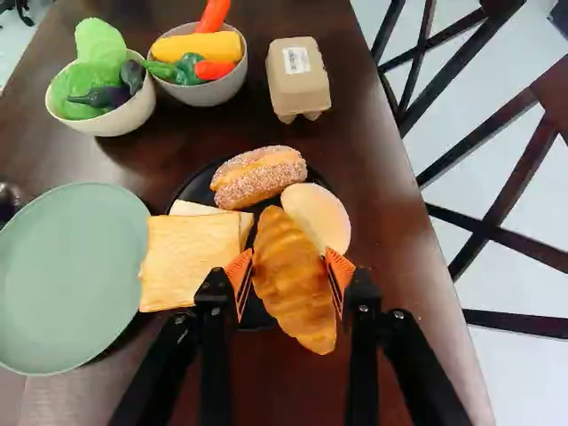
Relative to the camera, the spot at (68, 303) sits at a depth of 27 centimeters.
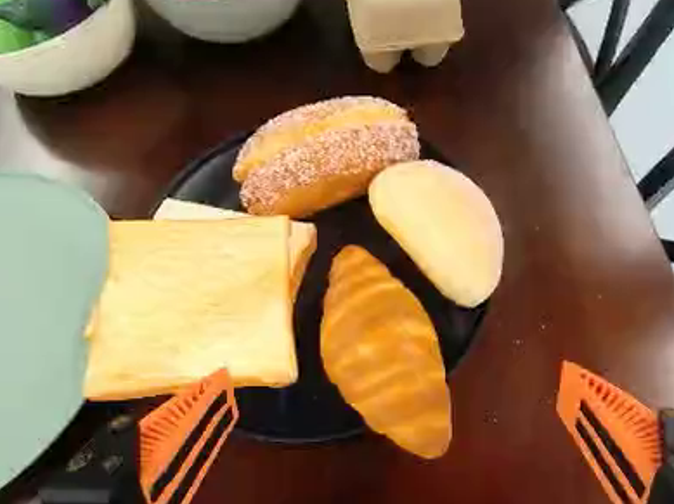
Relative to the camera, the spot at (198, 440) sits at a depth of 15 centimeters.
